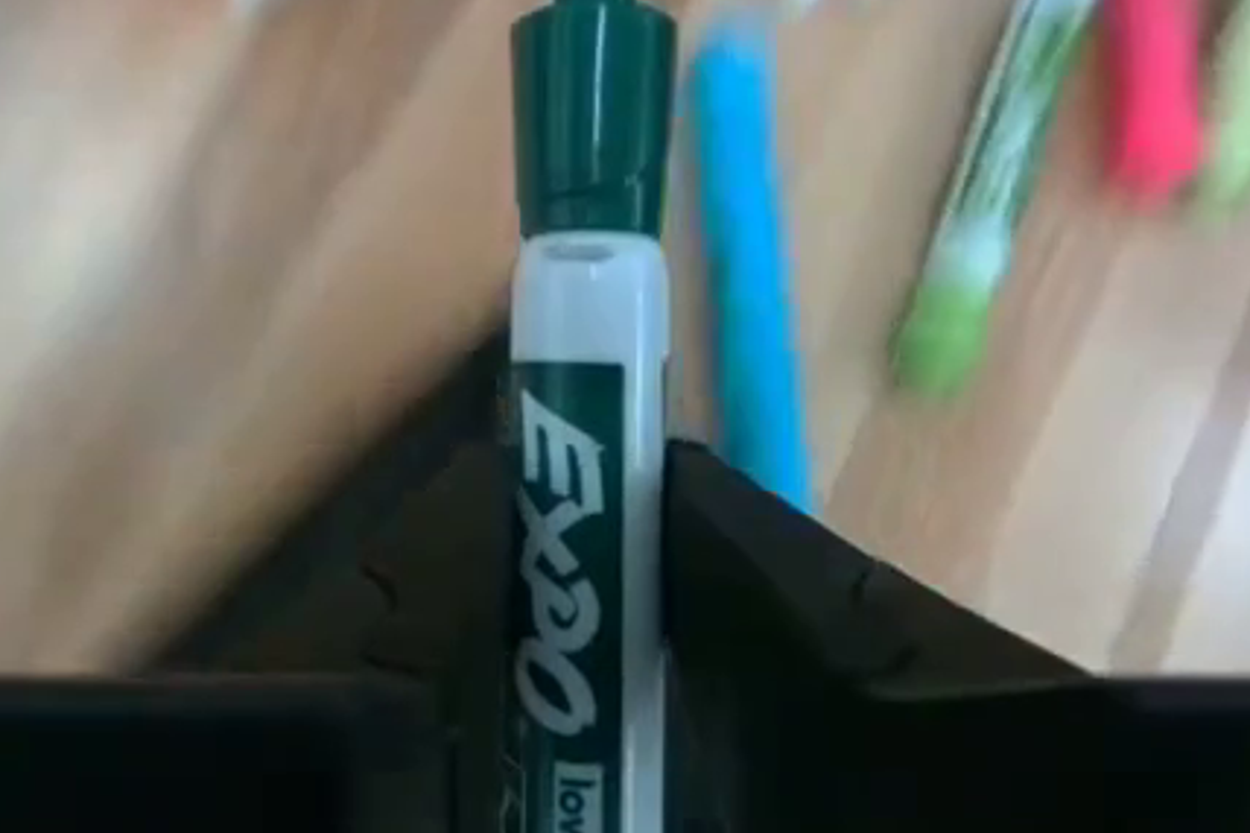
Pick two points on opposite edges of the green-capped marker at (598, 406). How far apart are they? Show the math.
True size ≈ 1.6 cm
Opposite edges: (506, 405), (664, 407)
Size in pixels = √((664 − 506)² + (407 − 405)²) = 158 px
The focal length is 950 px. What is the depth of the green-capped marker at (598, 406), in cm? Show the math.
Depth = focal length × true size / size in pixels = 950 × 1.6 / 158 = 9.6 cm
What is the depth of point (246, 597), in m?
0.190
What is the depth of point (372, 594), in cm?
6.9
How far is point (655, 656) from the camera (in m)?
0.094
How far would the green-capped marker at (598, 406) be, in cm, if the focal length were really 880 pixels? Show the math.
Depth = focal length × true size / size in pixels = 880 × 1.6 / 158 = 8.9 cm
